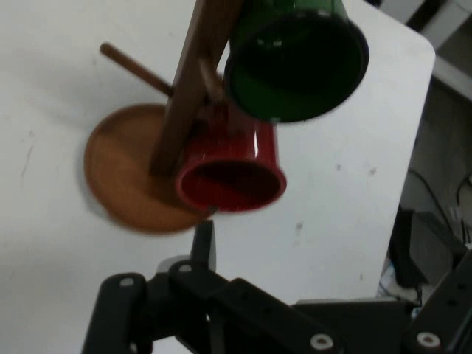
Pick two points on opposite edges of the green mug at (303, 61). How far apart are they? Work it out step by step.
Real size ≈ 8.8 cm
Edge pixels: (228, 61), (367, 61)
Apparent size = 367 - 228 = 139 px
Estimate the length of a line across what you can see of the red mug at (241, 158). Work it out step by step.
Real size ≈ 8.1 cm
Edge pixels: (183, 158), (277, 158)
Apparent size = 277 - 183 = 94 px
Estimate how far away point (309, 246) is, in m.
0.478
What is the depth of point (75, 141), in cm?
44.8
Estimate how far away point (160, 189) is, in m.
0.446
